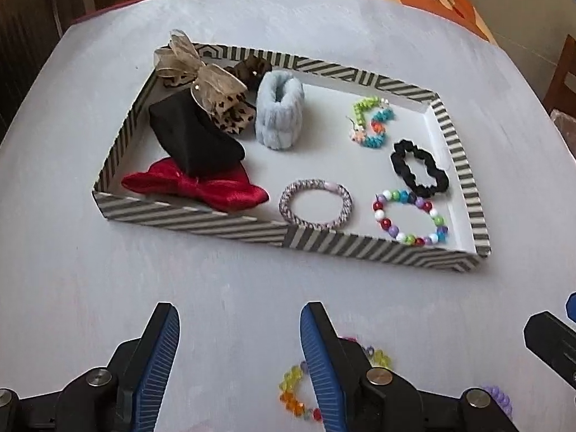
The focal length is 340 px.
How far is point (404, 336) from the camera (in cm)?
23.4
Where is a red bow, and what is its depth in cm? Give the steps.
Position in the image: (229, 189)
Opposite edges: (123, 178), (264, 190)
Size in pixels = sqrt((264 - 123)^2 + (190 - 178)^2) = 142 px
Real size ≈ 10.5 cm
Distance = focal length * real size / size in pixels = 340 * 10.5 / 142 = 25.1 cm
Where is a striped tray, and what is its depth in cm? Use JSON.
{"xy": [121, 207], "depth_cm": 24.8}
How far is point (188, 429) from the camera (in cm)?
19.1
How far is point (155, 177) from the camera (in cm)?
25.1
